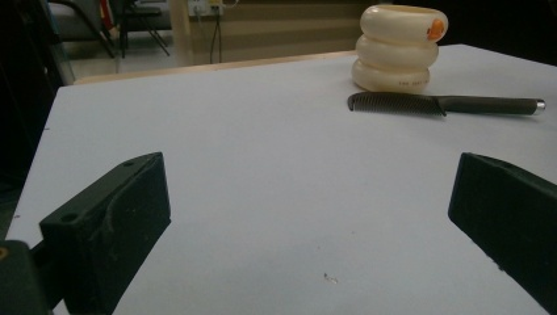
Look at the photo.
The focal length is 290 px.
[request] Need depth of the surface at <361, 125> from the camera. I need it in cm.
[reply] Depth: 30.3 centimeters.
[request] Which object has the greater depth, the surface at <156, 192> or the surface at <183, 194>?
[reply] The surface at <183, 194>, it's more distant.
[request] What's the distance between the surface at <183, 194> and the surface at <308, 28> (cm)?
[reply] My estimate is 170.3 centimeters.
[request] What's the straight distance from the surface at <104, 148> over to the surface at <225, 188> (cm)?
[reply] Roughly 12.2 centimeters.
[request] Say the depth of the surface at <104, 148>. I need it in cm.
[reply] I'd estimate 24.6 centimeters.
